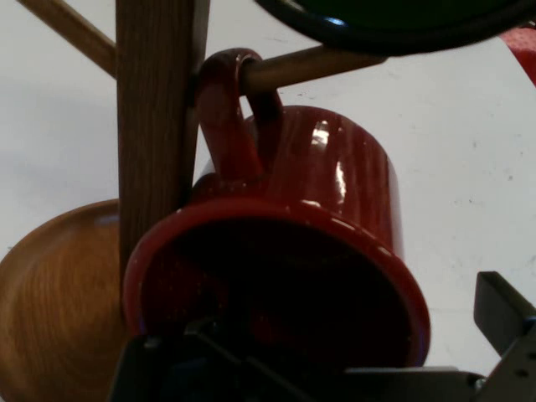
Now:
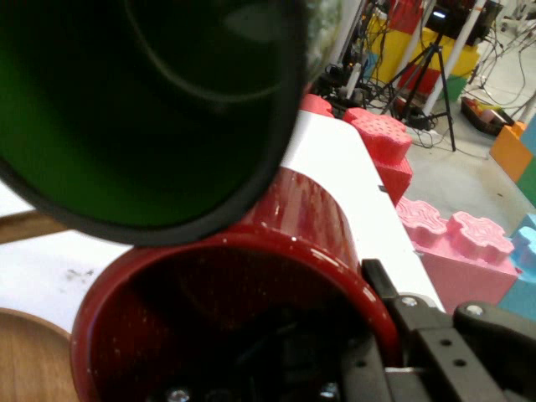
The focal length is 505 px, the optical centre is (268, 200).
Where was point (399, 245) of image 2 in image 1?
out of view
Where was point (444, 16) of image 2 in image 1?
out of view
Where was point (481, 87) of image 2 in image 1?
out of view
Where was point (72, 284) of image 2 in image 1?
hidden
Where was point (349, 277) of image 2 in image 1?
moved
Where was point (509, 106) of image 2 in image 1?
out of view
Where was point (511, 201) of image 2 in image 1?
out of view
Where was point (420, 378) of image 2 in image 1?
on the gripper
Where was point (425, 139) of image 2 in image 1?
out of view
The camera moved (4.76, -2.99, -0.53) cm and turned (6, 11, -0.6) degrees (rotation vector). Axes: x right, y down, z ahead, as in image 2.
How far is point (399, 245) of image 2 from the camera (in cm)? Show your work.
Same point in image 1: out of view, so can't triangulate
Depth ≈ 51.7 cm
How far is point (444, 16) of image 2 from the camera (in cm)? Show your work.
Same point in image 1: out of view, so can't triangulate
Depth ≈ 262.6 cm
